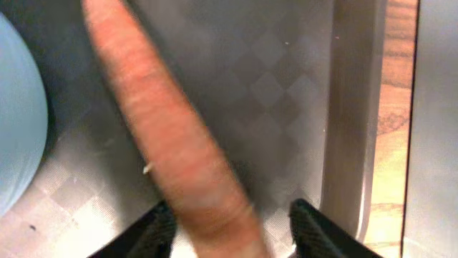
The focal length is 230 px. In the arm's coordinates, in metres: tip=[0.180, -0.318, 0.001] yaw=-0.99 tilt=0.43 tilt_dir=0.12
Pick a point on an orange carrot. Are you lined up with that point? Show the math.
Orange carrot: at (172, 136)
Where the gripper would land: (228, 211)
Offset right in the picture ≈ -0.021 m
Offset up in the picture ≈ 0.033 m
Picture right, in the arm's axes = (cos(yaw), sin(yaw)) = (cos(-0.99), sin(-0.99)) = (0.549, -0.836)
Picture up, in the arm's axes = (-sin(yaw), cos(yaw)) = (0.836, 0.549)
Move = offset right * picture right + offset up * picture up = -0.021 * (0.549, -0.836) + 0.033 * (0.836, 0.549) = (0.016, 0.036) m
New position = tip + move = (0.180, -0.318) + (0.016, 0.036) = (0.196, -0.282) m
Distance to move = sqrt(0.016^2 + 0.036^2) = 0.039 m
Lined up (within 0.02 m)? 0.039 >= 0.02, so no
